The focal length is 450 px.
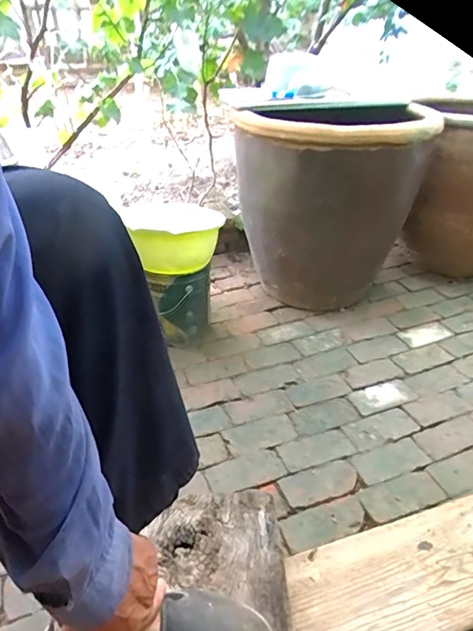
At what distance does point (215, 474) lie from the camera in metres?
1.348

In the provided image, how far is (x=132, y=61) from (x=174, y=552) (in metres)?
2.168

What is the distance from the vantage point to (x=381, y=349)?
1954mm

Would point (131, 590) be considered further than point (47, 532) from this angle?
Yes

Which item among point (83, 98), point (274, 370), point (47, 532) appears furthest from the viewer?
point (83, 98)

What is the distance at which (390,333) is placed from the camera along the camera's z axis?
2082mm

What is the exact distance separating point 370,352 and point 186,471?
1.582 m

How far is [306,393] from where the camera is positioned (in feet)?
5.545

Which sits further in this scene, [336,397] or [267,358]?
[267,358]

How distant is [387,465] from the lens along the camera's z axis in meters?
1.405

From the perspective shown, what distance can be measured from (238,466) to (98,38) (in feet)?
7.336

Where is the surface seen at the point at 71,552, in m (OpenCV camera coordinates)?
(-0.125, 0.179, 0.340)

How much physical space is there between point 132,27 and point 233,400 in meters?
1.765

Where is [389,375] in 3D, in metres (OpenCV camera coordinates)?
(0.614, 0.242, 1.802)

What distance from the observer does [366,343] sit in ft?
6.514

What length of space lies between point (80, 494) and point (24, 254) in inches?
7.38

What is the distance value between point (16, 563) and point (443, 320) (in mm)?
2221

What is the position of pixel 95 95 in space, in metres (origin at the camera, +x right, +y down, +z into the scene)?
(-0.761, -1.187, 2.423)

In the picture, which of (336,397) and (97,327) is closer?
(97,327)

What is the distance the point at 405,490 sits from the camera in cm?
133.6

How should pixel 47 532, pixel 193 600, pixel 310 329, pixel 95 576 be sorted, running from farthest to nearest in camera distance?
pixel 310 329 → pixel 193 600 → pixel 95 576 → pixel 47 532

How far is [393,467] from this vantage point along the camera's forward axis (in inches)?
55.69

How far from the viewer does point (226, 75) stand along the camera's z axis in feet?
7.322
